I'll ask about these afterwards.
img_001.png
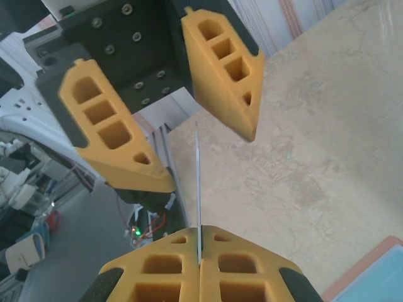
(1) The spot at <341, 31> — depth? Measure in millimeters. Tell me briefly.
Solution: It's roughly 567 mm from the lens.
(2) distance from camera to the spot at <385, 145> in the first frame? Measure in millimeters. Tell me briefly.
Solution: Estimated at 341 mm.
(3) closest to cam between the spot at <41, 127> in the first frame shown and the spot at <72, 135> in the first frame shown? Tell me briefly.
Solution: It looks like the spot at <72, 135> in the first frame shown is nearer.
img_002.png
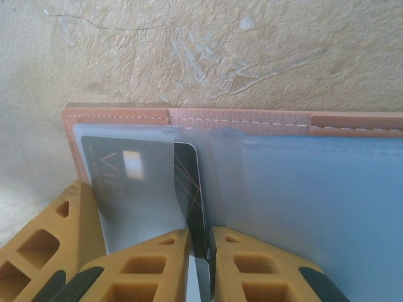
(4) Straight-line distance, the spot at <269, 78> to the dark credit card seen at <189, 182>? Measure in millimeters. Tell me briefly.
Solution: That's roughly 43 mm.
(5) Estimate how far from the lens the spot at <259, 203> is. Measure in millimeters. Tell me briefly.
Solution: Close to 77 mm.
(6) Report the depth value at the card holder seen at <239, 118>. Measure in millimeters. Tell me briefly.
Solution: The camera is 72 mm from the card holder seen at <239, 118>.
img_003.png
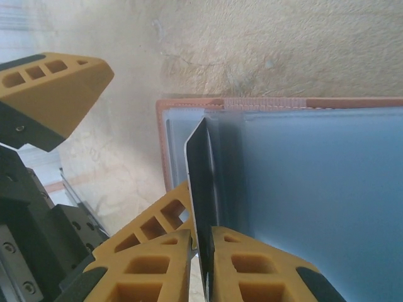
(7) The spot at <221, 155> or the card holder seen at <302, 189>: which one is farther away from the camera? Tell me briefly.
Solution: The spot at <221, 155> is further.
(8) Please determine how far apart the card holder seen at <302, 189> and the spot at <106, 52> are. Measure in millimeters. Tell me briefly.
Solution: It's about 203 mm.
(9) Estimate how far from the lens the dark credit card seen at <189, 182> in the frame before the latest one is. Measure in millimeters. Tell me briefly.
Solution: Somewhere near 86 mm.
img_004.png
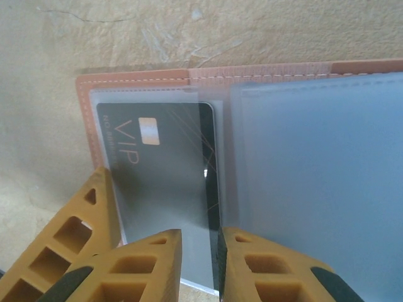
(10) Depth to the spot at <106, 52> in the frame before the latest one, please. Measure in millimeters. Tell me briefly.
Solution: The spot at <106, 52> in the frame before the latest one sits about 220 mm away.
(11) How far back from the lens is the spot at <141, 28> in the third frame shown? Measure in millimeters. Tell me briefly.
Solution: That's 163 mm.
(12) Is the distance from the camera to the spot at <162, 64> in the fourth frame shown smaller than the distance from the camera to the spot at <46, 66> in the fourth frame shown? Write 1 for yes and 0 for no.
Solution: 1
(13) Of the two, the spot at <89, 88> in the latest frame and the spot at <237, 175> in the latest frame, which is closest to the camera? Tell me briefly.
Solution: the spot at <237, 175> in the latest frame
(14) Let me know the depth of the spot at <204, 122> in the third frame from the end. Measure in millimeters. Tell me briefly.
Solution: The spot at <204, 122> in the third frame from the end sits about 77 mm away.
